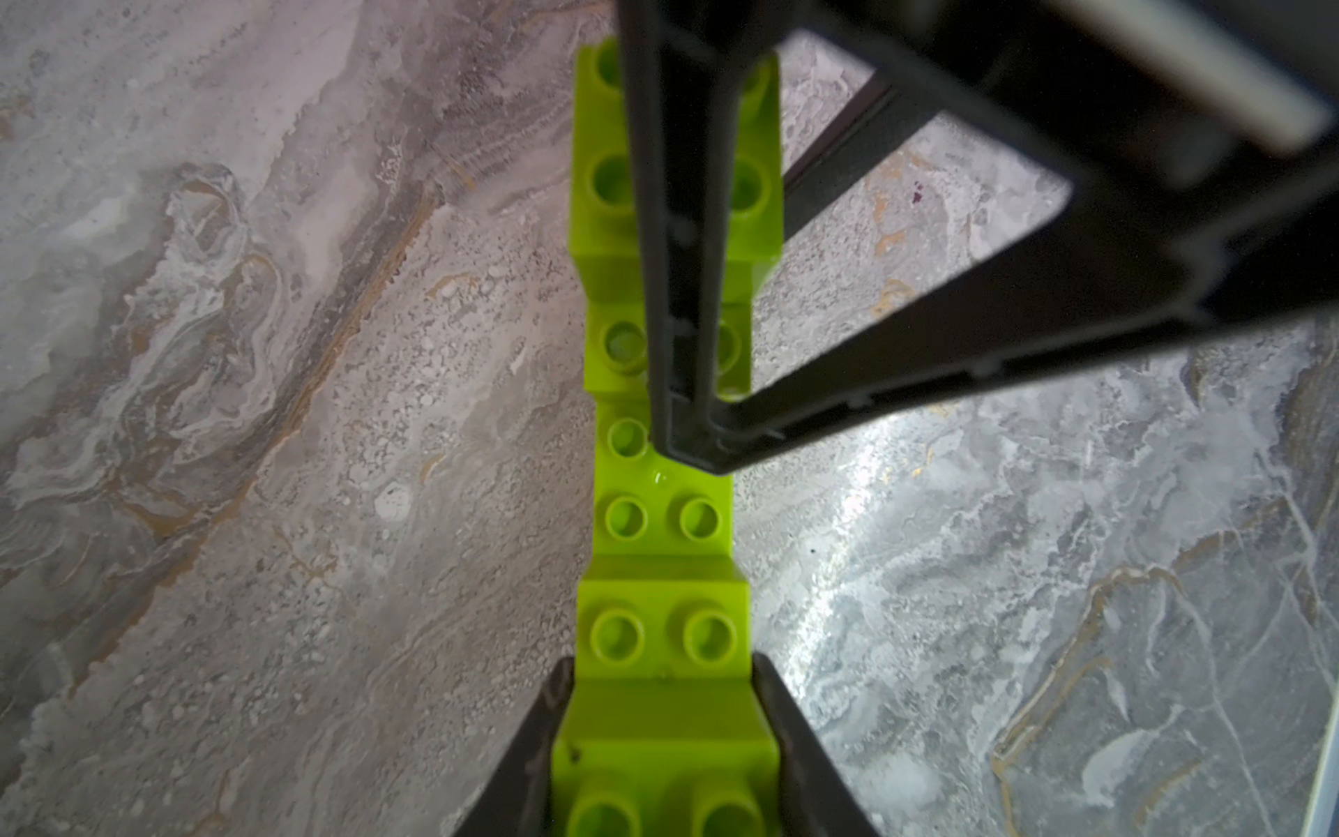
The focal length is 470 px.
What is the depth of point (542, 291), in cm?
14.6
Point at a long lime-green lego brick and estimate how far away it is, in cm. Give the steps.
Position in the image: (667, 757)
Opposite edges: (551, 757), (779, 757)
Apparent size = 779 - 551 = 228 px
Real size ~ 3.1 cm
Depth = focal length * real size / apparent size = 470 * 3.1 / 228 = 6.4 cm
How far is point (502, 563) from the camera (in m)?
0.140
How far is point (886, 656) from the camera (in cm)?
14.7
